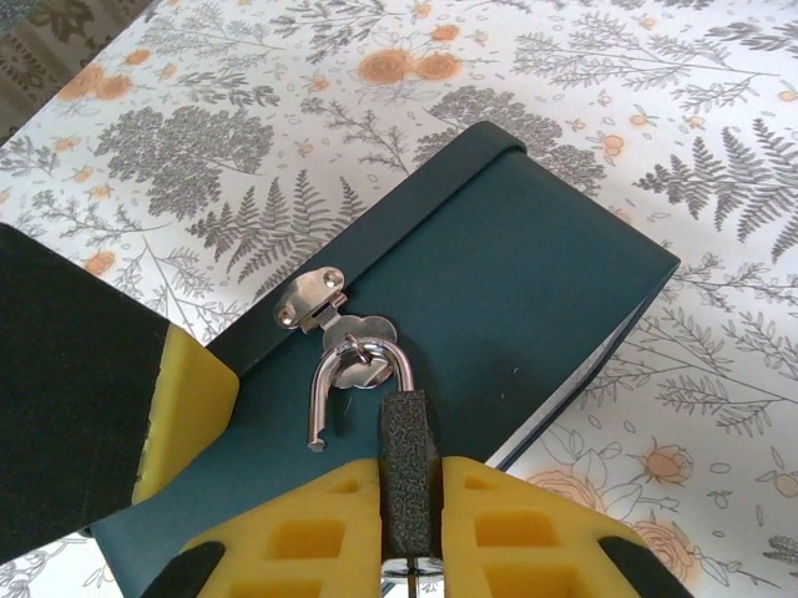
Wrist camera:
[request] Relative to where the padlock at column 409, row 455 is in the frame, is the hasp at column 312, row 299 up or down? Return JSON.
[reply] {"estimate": "up"}
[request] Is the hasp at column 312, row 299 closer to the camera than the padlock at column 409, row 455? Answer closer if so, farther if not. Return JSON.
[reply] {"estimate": "farther"}
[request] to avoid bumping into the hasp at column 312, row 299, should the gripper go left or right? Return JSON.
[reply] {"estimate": "right"}
